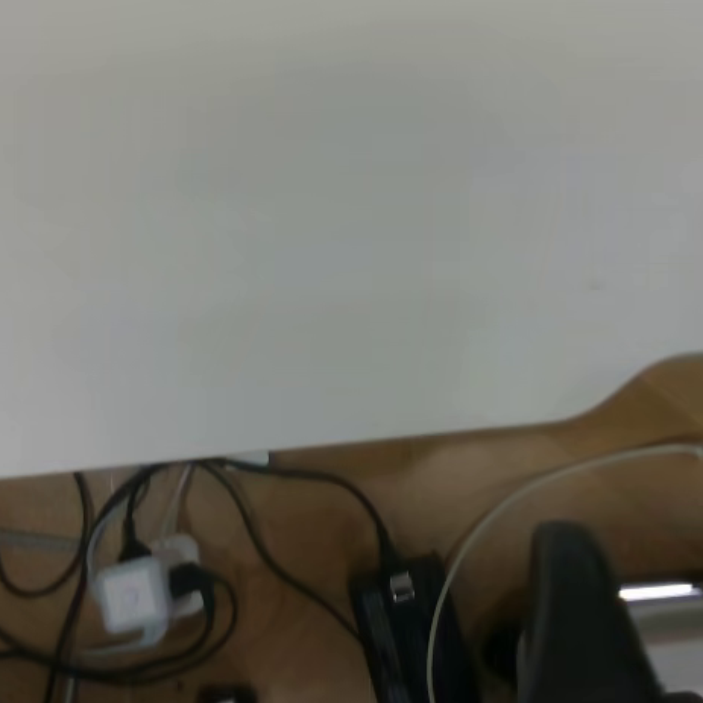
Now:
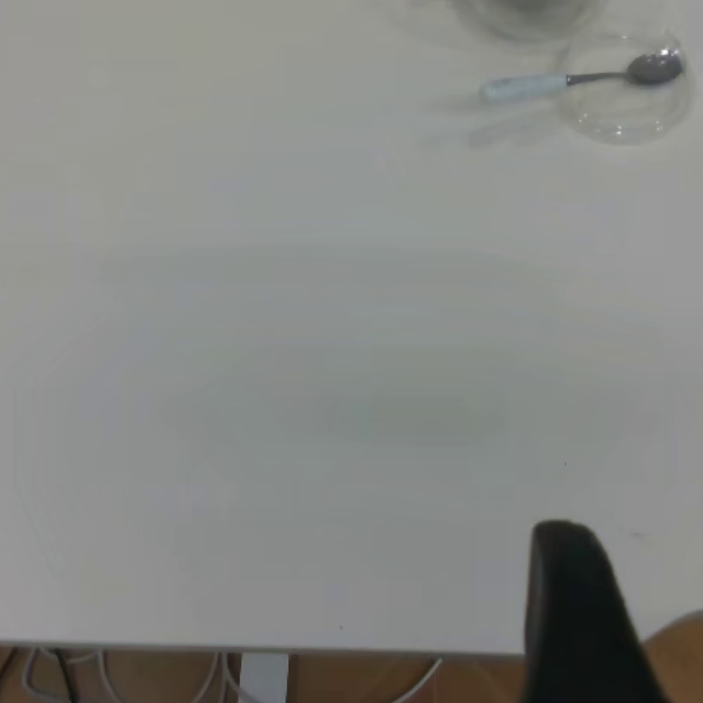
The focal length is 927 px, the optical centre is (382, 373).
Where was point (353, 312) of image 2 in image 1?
[256, 60]
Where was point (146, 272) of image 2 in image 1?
[0, 38]
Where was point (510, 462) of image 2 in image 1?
[458, 223]
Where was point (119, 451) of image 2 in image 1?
[19, 265]
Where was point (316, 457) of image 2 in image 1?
[242, 246]
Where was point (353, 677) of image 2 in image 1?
hidden
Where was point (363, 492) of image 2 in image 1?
[300, 279]
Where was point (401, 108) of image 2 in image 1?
out of view
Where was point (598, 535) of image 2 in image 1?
[558, 292]
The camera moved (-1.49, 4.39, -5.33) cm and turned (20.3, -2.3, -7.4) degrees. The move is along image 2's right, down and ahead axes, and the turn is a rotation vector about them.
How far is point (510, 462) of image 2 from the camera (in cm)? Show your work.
Match in image 1: (458, 223)
Lens distortion: small
Without the rotation = (458, 223) rotated by (-20.3, 2.3, 7.4) degrees = (494, 568)
Shift in y = 568 - 462 = 106 px
Pixels from centre = 568 - 373 = 195 px
Depth = (focal length × move down - pixels from centre × move ahead) / shift = (927 × 4.39 - 195 × (-5.33)) / 106 = (4069.53 - (-1039.35)) / 106 = 5108.88 / 106 = 48.2 cm
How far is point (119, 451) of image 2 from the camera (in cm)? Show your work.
Match in image 1: (19, 265)
Lens distortion: small
Without the rotation = (19, 265) rotated by (-20.3, 2.3, 7.4) degrees = (52, 552)
Shift in y = 552 - 451 = 101 px
Pixels from centre = 552 - 373 = 179 px
Depth = (focal length × move down - pixels from centre × move ahead) / shift = (927 × 4.39 - 179 × (-5.33)) / 101 = (4069.53 - (-954.07)) / 101 = 5023.6 / 101 = 49.7 cm
